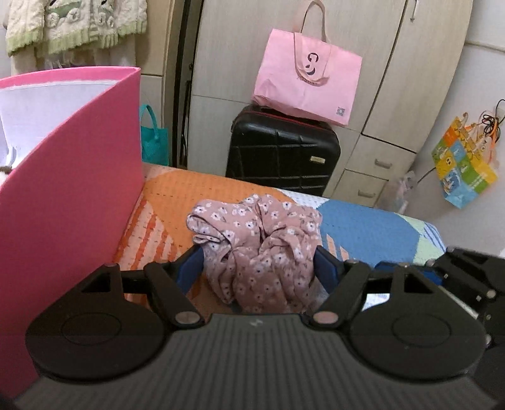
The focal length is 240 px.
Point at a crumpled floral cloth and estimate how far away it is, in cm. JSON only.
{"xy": [252, 246], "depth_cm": 13.5}
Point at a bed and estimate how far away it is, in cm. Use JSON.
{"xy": [362, 220], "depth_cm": 23.4}
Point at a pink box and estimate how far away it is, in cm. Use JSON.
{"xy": [73, 189], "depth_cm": 8.3}
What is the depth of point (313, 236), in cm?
14.1
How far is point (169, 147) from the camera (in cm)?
98.5
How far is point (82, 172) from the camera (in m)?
0.090
